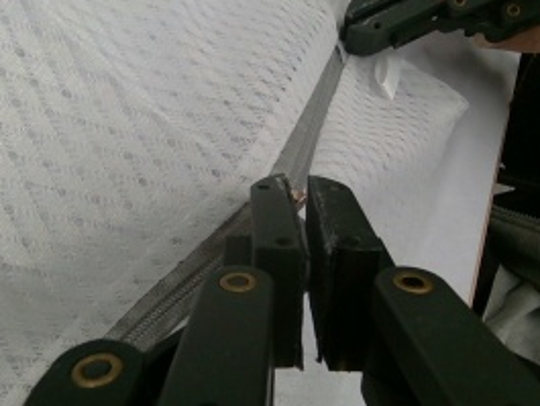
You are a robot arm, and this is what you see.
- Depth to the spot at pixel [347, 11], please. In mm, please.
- Looks like 203 millimeters.
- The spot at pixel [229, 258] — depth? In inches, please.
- Looks like 3.6 inches.
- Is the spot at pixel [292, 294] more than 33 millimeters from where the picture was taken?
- yes
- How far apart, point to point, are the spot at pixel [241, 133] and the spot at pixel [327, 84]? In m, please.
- Around 0.058 meters.
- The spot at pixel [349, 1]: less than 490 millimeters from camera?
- yes
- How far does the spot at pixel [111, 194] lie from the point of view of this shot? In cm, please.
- Roughly 12.9 centimeters.
